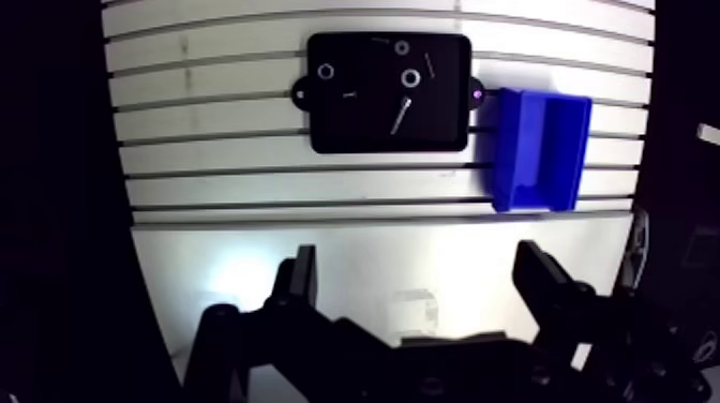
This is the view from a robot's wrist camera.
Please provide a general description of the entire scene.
A pale, slotted work surface holds a black tray containing several small pieces of hardware, with an empty blue bin to its right. The dark fingers of a gripper extend into view from the bottom of the image. The surroundings are largely dark, and bright reflections appear on the smooth pale panel nearest the gripper.
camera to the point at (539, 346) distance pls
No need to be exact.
Approx. 4 inches
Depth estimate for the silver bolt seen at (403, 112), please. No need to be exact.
Approx. 20 inches
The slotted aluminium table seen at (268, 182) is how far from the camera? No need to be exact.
Approx. 21 inches
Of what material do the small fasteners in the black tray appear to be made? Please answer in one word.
Metal
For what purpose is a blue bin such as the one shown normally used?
Storing small parts
